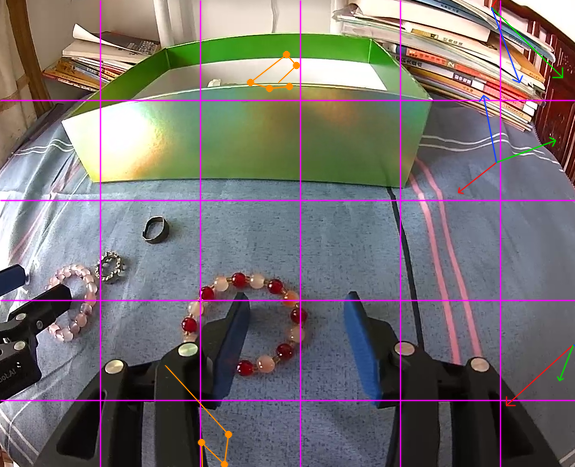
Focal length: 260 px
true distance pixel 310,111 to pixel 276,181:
6.1 centimeters
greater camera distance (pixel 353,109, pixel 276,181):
pixel 276,181
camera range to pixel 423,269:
13.7 centimeters
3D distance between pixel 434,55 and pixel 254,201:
28.7 centimeters
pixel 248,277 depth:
13.8 centimeters
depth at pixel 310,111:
13.8 centimeters
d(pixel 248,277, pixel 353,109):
11.0 centimeters
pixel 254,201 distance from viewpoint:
17.4 centimeters
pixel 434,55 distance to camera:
23.0 centimeters
